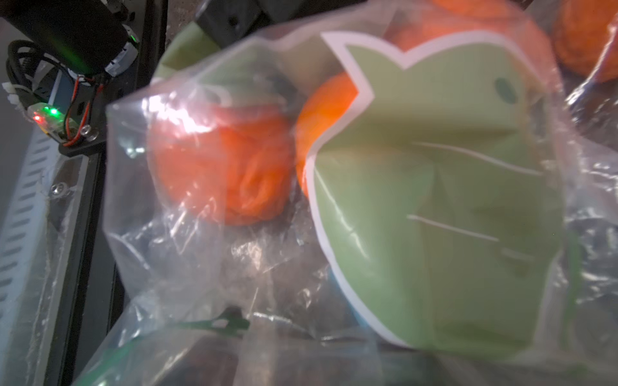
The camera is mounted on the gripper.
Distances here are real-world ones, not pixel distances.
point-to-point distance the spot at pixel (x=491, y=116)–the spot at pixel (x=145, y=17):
33.6 centimetres
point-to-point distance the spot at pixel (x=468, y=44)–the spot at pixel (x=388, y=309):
7.3 centimetres
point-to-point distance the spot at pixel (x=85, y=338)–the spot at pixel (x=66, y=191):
11.3 centimetres
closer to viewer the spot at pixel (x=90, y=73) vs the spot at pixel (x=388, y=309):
the spot at pixel (x=388, y=309)
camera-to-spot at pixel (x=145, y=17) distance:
24.1 centimetres
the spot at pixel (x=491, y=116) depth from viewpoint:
6.2 centimetres
